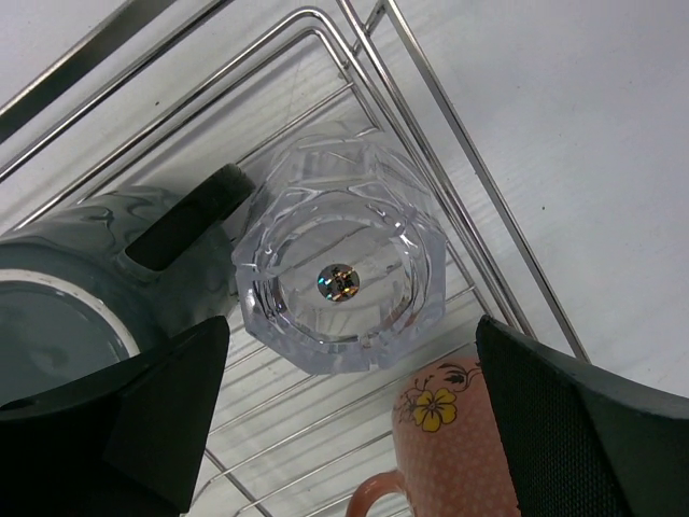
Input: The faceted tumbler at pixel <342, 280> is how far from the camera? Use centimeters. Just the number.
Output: 13.0
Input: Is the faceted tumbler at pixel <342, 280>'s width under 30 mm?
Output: No
